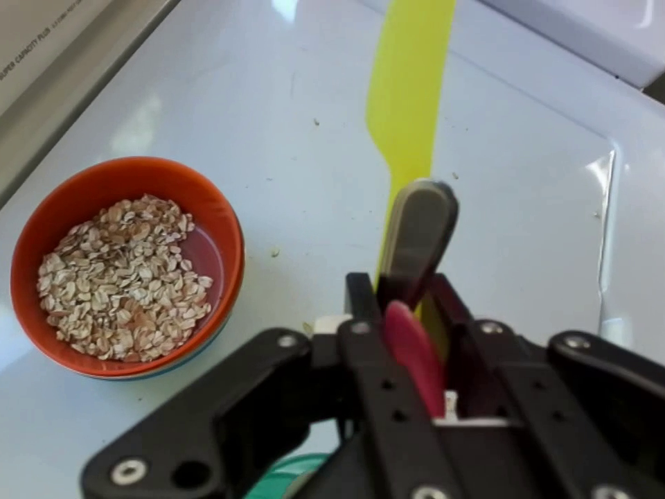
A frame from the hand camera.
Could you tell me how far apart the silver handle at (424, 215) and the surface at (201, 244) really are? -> 19.4 cm.
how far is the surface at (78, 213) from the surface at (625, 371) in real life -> 27.9 cm.
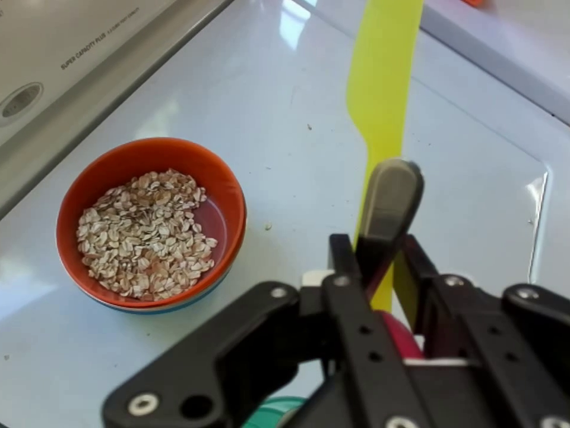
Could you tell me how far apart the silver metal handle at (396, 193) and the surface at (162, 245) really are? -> 21.4 cm.
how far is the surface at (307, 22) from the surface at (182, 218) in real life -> 31.9 cm.
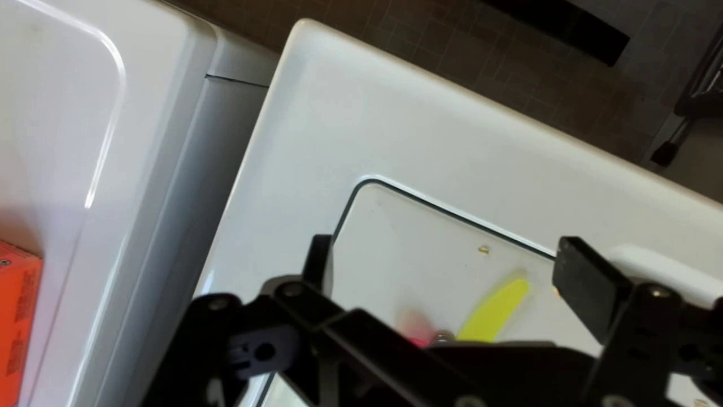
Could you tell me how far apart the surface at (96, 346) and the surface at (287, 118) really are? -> 26.4 cm.
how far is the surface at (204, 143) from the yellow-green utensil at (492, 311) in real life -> 28.0 cm.
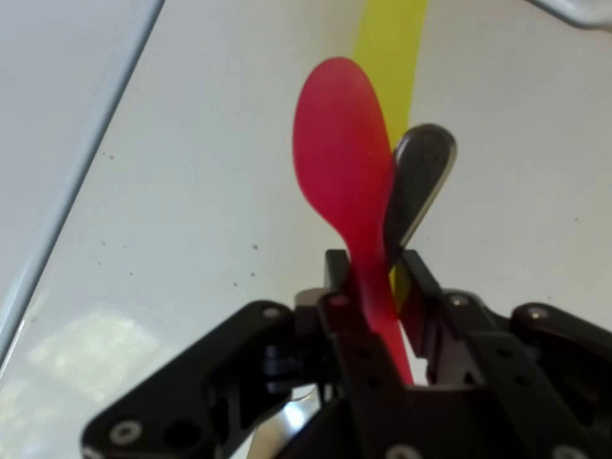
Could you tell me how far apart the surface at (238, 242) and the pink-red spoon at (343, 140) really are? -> 8.6 cm.
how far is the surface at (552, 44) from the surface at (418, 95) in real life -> 6.2 cm.
